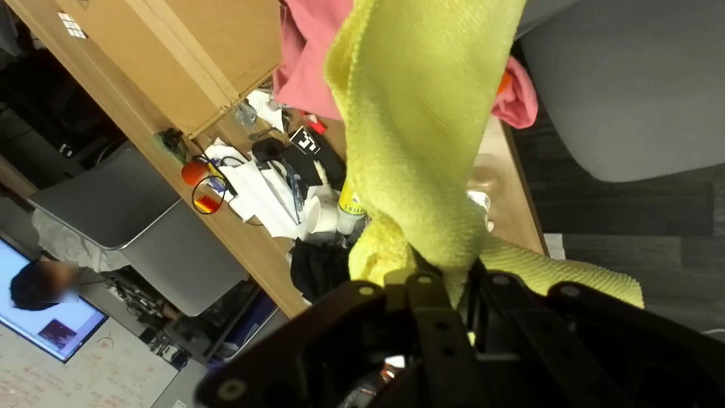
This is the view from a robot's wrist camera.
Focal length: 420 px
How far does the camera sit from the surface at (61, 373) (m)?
~3.027 m

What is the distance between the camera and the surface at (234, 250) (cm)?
~166.6 cm

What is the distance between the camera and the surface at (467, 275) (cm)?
~14.1 cm

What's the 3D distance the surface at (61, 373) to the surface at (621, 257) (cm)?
~364.6 cm

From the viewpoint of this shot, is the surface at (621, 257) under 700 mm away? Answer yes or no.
No

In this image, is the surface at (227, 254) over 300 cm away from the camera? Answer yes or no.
No

